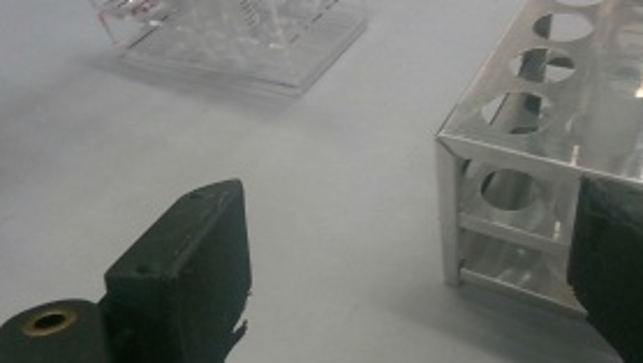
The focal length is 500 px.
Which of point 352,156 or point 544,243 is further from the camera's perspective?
point 352,156

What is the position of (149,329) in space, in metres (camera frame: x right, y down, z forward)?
(-0.024, 0.021, 0.072)

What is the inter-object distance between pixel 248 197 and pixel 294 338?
0.263 ft

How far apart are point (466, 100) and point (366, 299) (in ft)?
0.28

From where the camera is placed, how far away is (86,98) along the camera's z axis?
0.33m

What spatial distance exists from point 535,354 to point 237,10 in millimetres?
224

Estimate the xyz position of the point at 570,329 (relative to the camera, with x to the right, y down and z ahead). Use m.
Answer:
(0.086, 0.051, 0.162)

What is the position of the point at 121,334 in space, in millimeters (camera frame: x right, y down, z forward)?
(-28, 21, 72)

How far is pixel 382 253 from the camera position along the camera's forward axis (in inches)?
7.97

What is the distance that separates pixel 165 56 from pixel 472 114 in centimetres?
26.3

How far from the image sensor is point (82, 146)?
29.8 cm

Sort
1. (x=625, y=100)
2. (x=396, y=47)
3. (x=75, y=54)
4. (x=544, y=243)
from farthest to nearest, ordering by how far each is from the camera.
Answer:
1. (x=75, y=54)
2. (x=396, y=47)
3. (x=544, y=243)
4. (x=625, y=100)

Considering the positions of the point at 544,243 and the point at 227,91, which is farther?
the point at 227,91

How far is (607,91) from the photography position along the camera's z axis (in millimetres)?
112

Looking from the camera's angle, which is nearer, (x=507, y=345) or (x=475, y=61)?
(x=507, y=345)

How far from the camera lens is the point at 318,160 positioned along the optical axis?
25.0cm

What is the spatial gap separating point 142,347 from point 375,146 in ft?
0.62

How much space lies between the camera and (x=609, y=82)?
0.11 meters

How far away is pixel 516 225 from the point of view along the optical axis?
0.15 meters

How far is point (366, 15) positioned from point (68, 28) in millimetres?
236

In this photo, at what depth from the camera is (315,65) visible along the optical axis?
0.981 feet

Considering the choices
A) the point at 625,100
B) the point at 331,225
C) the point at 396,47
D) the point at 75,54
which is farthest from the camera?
the point at 75,54

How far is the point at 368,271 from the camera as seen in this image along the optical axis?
19.7cm
